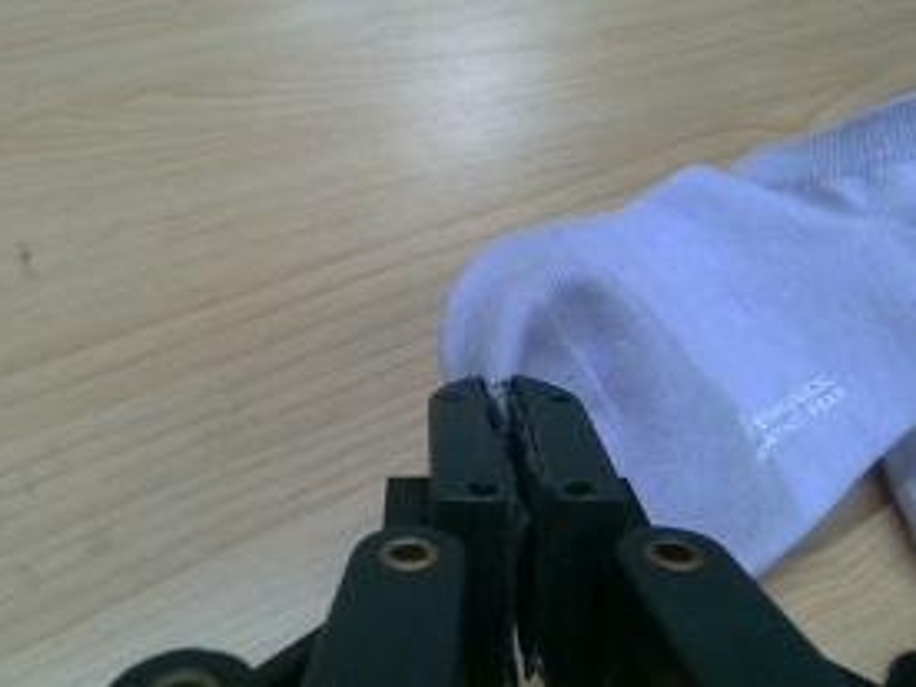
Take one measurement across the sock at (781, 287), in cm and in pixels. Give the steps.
Physical span ≈ 7.8 cm
Opposite edges: (692, 170), (895, 437)
Span in pixels = sqrt((895 - 692)^2 + (437 - 170)^2) = 335 px
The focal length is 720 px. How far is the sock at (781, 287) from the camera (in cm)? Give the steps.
Distance = focal length * physical span / span in pixels = 720 * 7.8 / 335 = 16.8 cm
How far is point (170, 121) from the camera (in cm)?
25.7
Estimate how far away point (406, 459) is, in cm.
19.3
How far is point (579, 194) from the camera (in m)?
0.255
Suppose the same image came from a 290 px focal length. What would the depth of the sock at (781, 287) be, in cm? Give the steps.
Distance = focal length * physical span / span in pixels = 290 * 7.8 / 335 = 6.8 cm
